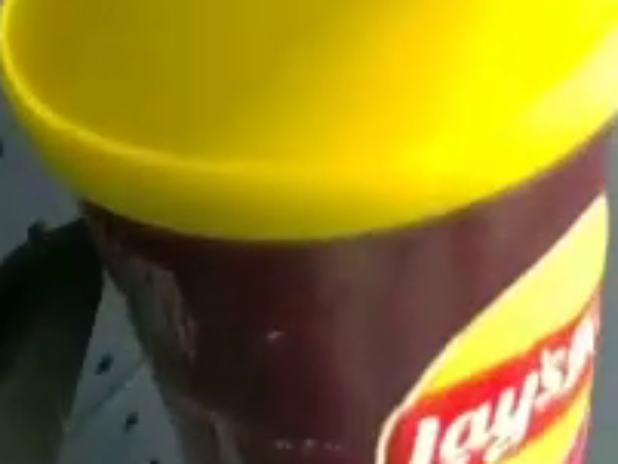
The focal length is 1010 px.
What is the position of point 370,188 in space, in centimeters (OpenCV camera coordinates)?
(0.5, -0.4, 8.5)

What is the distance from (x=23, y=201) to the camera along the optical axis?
0.229 m

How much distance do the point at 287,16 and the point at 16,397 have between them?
4.6 cm

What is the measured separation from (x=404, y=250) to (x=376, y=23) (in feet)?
0.073

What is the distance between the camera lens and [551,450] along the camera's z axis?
0.124 m

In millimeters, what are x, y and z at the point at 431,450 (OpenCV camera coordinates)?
(14, 25, 112)

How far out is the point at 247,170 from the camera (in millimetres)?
86

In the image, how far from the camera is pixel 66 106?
9.3cm

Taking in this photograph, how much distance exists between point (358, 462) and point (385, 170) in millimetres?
42

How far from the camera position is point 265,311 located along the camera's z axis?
9.7 cm

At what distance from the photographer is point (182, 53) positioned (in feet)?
0.314

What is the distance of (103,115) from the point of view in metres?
0.091

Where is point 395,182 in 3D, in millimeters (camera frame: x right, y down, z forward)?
(7, -4, 85)

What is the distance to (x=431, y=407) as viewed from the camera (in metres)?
0.107

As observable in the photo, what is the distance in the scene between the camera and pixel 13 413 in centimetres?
10.1

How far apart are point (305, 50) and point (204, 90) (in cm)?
1.0

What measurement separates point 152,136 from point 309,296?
0.020 m
